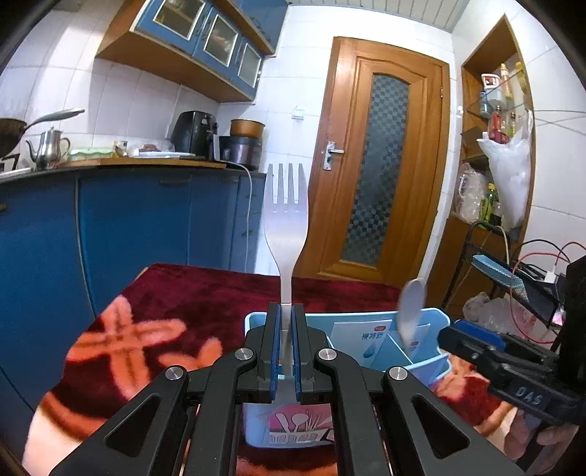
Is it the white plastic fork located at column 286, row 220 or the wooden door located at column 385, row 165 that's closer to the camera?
white plastic fork
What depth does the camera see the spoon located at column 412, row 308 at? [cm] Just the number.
16.2
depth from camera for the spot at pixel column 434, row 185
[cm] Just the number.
118.3
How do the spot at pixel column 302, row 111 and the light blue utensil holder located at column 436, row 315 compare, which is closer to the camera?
light blue utensil holder located at column 436, row 315
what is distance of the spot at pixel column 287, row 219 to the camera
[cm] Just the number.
14.3
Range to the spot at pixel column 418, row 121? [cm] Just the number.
108.8
